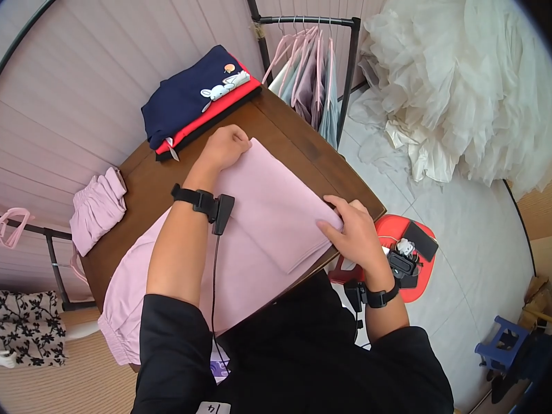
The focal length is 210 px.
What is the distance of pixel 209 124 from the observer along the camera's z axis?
17.89 inches

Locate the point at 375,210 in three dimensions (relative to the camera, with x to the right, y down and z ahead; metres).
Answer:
(0.196, 0.008, 0.390)

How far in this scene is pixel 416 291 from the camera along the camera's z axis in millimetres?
593

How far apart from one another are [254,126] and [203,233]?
0.946ft

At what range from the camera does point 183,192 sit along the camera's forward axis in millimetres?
298

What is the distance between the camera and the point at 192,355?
0.201 meters

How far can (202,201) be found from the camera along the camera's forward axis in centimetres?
30.2

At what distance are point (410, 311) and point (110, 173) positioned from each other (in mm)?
1544

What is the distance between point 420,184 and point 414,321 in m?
0.830

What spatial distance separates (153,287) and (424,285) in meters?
0.805

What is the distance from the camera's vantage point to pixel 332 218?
37.4 centimetres

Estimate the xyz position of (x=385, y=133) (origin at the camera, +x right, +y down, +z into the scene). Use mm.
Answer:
(661, -430, 1099)

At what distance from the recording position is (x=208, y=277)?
384 millimetres

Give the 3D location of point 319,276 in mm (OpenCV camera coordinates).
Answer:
(127, 198, 583)

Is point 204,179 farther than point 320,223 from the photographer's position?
No

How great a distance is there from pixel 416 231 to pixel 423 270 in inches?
16.73

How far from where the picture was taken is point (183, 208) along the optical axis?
285 mm

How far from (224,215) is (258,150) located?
16.0cm

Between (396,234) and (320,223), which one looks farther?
(396,234)

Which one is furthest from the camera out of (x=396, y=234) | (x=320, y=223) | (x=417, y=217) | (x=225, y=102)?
(x=417, y=217)

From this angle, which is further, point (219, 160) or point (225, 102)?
point (225, 102)

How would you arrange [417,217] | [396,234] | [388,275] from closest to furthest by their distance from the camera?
[388,275] → [396,234] → [417,217]

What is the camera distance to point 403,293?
0.607 meters
